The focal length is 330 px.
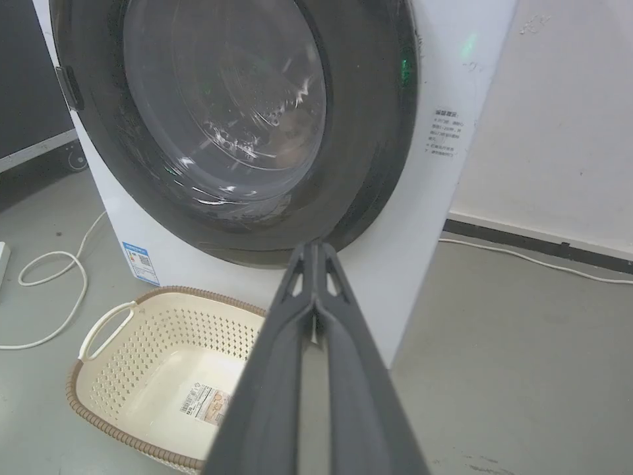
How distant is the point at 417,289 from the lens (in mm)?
469

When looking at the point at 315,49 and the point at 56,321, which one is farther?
the point at 56,321

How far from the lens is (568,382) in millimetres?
632

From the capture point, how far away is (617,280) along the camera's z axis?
0.855 meters

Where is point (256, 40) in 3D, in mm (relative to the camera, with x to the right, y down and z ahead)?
(-74, -242, 389)

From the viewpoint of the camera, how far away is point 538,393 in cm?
61.5

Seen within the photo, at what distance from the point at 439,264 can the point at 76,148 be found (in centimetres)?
136.1

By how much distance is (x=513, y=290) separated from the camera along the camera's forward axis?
82.3 centimetres

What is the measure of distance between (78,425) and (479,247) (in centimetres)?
102.5

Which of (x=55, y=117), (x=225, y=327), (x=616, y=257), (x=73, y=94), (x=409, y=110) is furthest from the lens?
(x=55, y=117)

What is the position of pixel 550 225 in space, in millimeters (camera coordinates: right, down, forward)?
(640, -31, 888)

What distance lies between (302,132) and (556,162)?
0.714m

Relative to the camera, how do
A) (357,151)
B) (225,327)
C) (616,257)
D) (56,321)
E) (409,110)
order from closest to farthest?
(409,110)
(357,151)
(225,327)
(56,321)
(616,257)

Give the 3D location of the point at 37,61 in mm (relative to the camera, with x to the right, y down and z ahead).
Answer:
(-878, -554, 945)

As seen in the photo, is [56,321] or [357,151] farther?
[56,321]

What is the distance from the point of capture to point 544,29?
0.673m

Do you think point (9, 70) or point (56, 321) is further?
point (9, 70)

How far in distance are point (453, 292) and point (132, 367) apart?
72.1 centimetres

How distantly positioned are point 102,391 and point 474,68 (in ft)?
2.143

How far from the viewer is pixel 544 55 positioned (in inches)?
27.41

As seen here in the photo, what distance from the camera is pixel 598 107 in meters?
0.710

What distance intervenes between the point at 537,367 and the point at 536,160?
0.495 meters

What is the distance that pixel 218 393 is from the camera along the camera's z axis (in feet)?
1.891
